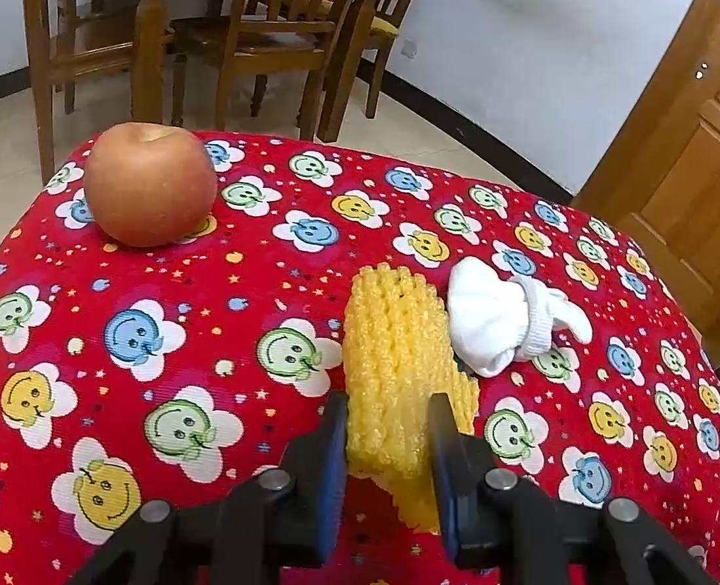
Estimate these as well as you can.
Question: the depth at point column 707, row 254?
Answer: About 49.0 inches

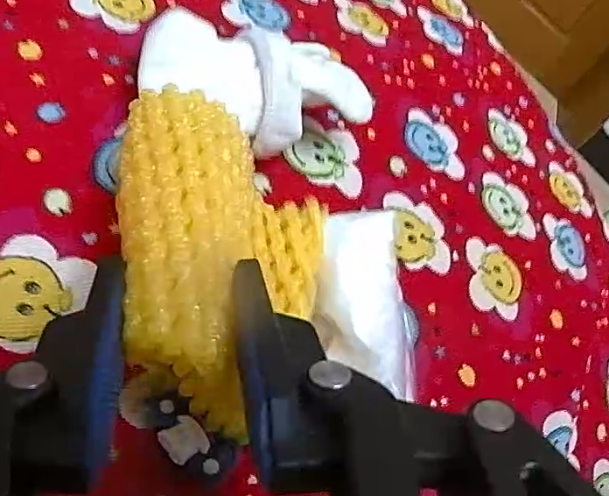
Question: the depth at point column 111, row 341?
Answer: About 3.5 inches

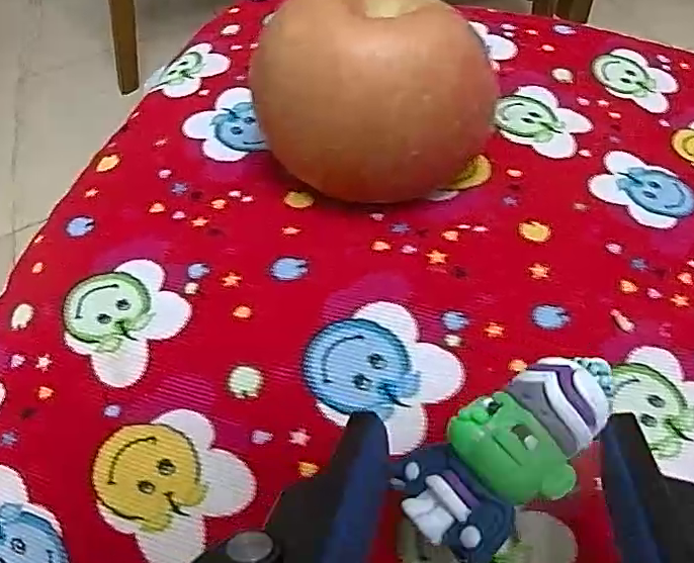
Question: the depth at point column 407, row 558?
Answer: About 4.9 inches

